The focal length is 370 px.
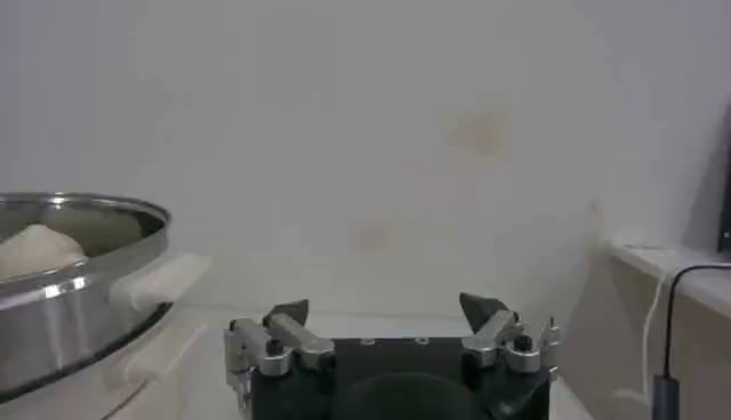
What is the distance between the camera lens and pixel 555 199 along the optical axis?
0.608 meters

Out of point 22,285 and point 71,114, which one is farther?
point 71,114

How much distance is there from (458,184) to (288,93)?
30.0cm

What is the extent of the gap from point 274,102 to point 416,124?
0.218 m

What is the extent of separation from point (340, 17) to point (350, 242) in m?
0.341

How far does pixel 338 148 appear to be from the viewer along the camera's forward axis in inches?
22.86

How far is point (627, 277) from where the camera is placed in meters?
0.639

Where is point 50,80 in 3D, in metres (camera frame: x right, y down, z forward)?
(-0.459, -0.195, 0.532)

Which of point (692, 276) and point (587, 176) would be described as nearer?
point (692, 276)

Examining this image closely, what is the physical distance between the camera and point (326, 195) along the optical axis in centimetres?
59.6

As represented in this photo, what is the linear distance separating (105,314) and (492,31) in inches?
23.07

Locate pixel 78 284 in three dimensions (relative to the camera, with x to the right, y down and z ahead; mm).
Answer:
(-189, 45, 240)

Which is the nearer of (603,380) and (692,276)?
(692,276)

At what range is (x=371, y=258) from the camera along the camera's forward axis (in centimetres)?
62.0

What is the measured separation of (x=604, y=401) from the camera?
685 mm

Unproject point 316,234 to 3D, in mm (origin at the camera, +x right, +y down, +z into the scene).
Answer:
(-83, 31, 609)

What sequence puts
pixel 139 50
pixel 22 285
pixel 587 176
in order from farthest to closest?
pixel 587 176 → pixel 139 50 → pixel 22 285

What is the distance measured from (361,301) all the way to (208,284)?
25.9 centimetres

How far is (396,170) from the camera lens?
591 millimetres

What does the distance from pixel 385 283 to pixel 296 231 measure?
173 millimetres

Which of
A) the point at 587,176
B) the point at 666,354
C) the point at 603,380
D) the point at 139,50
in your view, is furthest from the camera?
the point at 603,380

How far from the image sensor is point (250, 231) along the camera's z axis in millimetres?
604

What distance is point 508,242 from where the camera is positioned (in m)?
0.622
